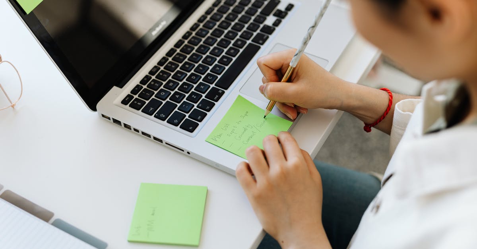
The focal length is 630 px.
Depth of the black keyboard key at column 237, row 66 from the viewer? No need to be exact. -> About 0.86m
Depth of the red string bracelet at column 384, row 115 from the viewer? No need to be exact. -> About 0.85m
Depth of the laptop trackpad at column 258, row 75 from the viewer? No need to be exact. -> About 0.85m
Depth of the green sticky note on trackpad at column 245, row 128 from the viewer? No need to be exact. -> About 0.80m
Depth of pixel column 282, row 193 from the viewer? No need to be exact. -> About 0.74m
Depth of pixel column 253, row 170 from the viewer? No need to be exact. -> About 0.75m
